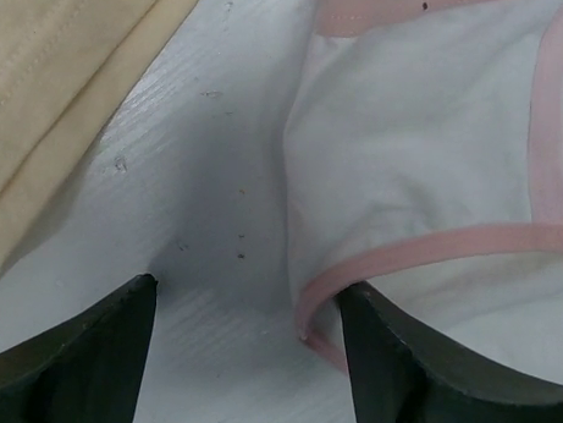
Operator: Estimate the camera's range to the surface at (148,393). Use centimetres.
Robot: 16.5
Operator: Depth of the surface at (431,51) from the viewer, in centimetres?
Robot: 12.6
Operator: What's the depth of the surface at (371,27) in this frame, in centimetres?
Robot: 12.5
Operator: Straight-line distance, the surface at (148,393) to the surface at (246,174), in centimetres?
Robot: 8.6
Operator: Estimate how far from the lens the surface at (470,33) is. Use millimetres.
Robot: 125
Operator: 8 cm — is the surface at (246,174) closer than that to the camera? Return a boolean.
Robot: False
